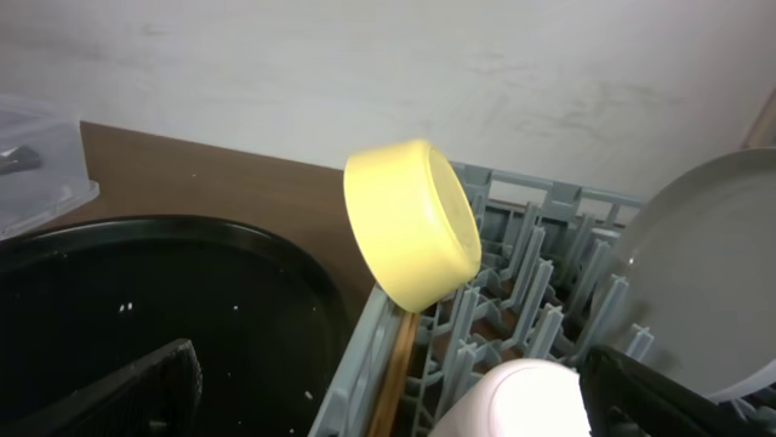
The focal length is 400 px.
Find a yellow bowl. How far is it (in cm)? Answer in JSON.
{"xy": [414, 225], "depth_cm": 20.4}
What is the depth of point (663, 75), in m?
0.502
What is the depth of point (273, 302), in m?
0.354
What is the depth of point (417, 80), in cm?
56.8
